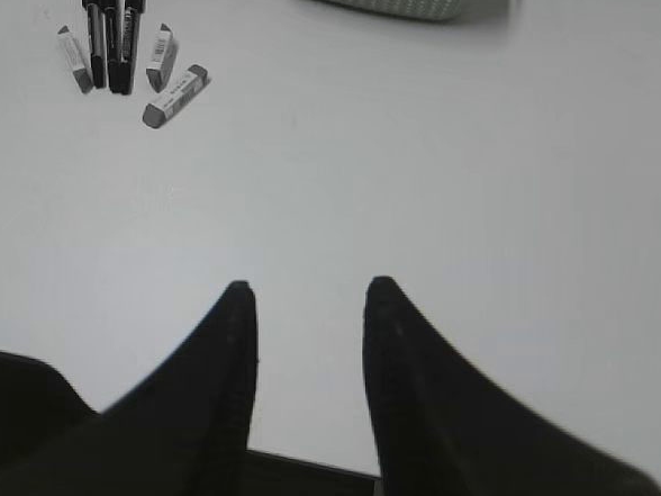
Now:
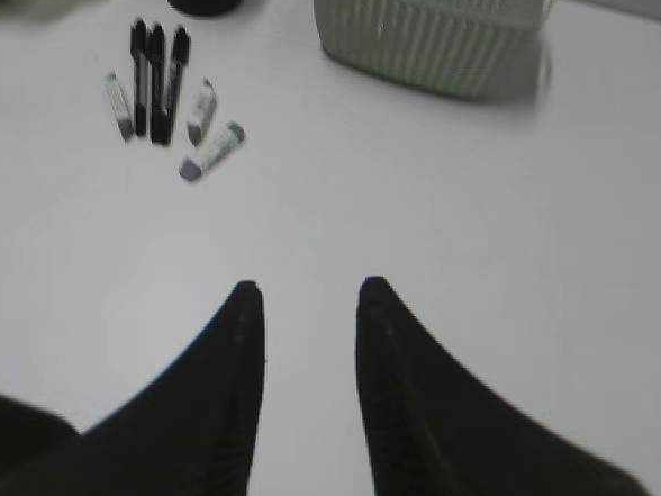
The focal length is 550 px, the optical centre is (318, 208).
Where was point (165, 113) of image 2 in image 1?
[123, 61]
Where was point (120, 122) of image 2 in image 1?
[77, 75]
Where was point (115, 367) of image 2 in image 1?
[93, 318]
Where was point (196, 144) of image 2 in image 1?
[158, 90]
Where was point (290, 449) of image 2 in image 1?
[277, 381]
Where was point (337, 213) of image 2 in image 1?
[310, 148]
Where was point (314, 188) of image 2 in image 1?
[284, 125]
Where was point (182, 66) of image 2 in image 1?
[137, 13]
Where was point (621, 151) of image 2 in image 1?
[597, 61]
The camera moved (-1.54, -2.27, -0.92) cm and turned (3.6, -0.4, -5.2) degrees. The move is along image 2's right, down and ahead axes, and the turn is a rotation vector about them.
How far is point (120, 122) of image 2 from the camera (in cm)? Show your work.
Same point in image 1: (77, 75)
Lens distortion: small
Without the rotation = (77, 75) rotated by (-3.6, 0.4, 5.2) degrees = (96, 91)
Shift in y = 91 - 122 = -31 px
Pixels from centre = 91 - 208 = -117 px
Depth = (focal length * move down - pixels from centre * move ahead) / shift = (550 * (-2.27) - (-117) * (-0.92)) / (-31) = (-1248.5 - 107.64) / (-31) = -1356.14 / (-31) = 43.7 cm
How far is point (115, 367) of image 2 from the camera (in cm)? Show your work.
Same point in image 1: (93, 318)
Lens distortion: small
Without the rotation = (93, 318) rotated by (-3.6, 0.4, 5.2) degrees = (84, 333)
Shift in y = 333 - 367 = -34 px
Pixels from centre = 333 - 208 = 125 px
Depth = (focal length * move down - pixels from centre * move ahead) / shift = (550 * (-2.27) - 125 * (-0.92)) / (-34) = (-1248.5 - (-115)) / (-34) = -1133.5 / (-34) = 33.3 cm
